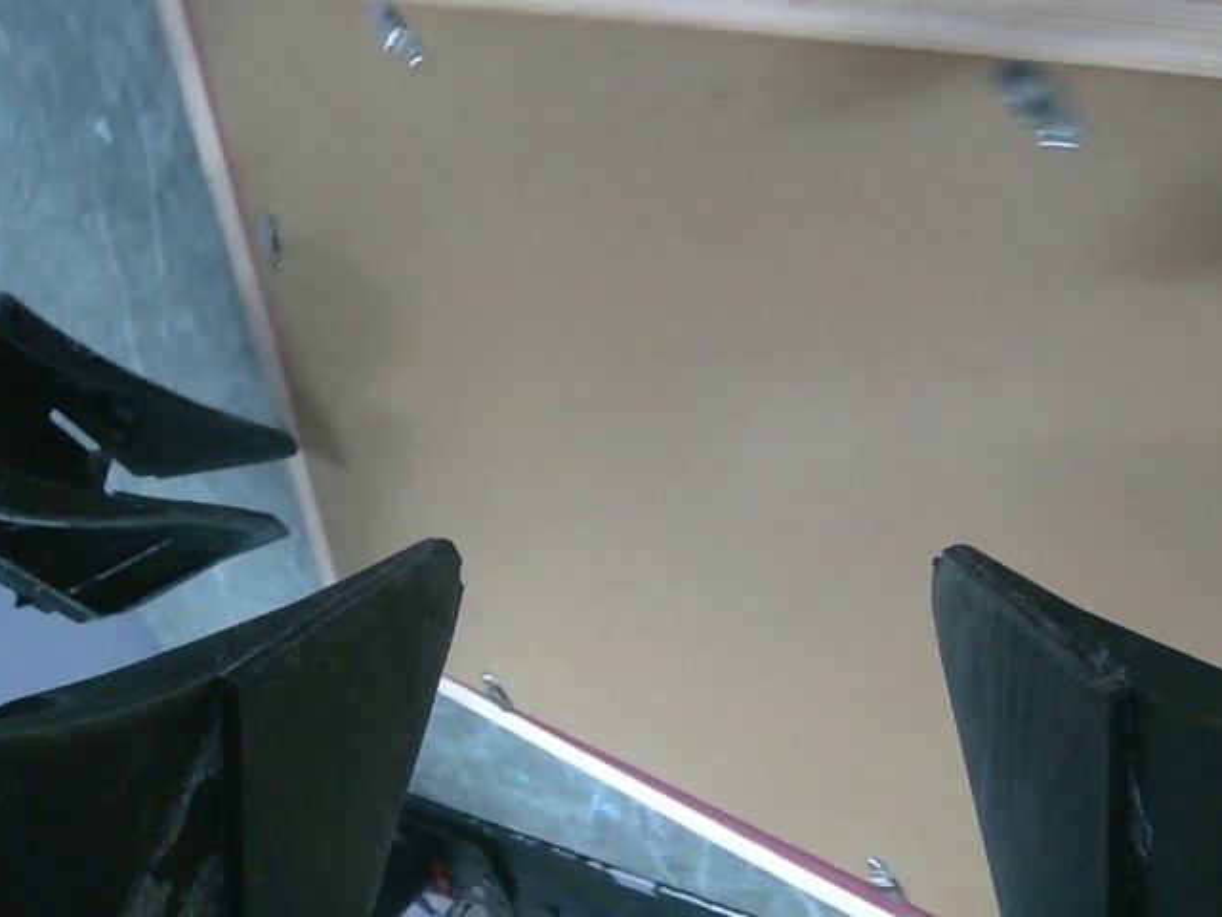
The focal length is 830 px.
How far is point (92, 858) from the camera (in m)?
0.06
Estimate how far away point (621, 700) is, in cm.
35.9
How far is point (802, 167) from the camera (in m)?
0.21
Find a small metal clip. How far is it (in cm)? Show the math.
Position in the image: (1047, 115)
Edge pixels: (1005, 63), (1070, 148)
Apparent size = sqrt((1070 - 1005)^2 + (148 - 63)^2) = 107 px
Actual size: about 2.3 cm
Distance = focal length * actual size / apparent size = 830 * 2.3 / 107 = 17.8 cm
